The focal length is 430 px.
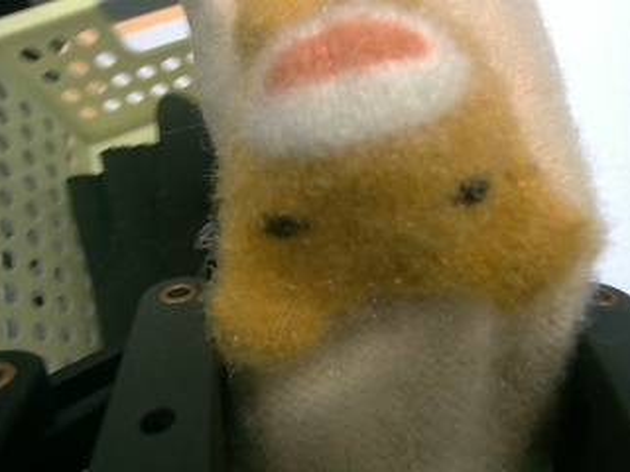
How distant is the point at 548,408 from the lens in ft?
0.22

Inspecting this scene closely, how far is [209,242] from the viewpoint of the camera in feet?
0.69

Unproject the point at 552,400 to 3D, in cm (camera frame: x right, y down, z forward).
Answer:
(3.8, 2.7, 6.7)

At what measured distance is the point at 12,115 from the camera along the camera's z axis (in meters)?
0.22

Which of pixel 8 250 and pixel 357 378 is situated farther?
pixel 8 250

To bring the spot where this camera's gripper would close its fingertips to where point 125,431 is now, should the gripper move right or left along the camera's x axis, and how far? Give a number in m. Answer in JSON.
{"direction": "left", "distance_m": 0.039}

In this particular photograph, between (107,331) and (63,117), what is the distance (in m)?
0.13

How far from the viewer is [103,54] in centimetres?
23.2

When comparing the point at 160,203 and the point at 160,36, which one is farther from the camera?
the point at 160,36

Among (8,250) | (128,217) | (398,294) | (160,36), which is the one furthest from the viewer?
(160,36)

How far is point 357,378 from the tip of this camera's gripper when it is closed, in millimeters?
53

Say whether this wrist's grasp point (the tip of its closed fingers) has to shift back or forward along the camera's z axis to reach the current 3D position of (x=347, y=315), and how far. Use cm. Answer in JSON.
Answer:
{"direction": "back", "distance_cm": 5.0}

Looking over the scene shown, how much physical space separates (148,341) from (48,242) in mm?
178

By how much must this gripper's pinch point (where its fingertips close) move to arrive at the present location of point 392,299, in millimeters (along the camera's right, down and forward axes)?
(-5, 7, -52)

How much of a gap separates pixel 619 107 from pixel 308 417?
0.916 ft

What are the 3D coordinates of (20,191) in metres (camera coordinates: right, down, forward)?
(-0.140, -0.021, 0.209)

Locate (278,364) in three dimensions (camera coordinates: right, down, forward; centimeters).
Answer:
(-0.5, 1.9, 6.3)

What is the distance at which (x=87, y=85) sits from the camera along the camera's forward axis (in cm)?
24.5

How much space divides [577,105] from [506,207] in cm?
24.9

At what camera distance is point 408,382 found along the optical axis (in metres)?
0.06

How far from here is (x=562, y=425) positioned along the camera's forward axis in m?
0.07

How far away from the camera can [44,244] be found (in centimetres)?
21.3

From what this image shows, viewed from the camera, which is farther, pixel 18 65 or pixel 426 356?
pixel 18 65

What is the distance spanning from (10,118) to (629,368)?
0.866ft

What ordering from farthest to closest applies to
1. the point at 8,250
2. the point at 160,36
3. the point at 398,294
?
the point at 160,36
the point at 8,250
the point at 398,294

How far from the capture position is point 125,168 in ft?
0.76
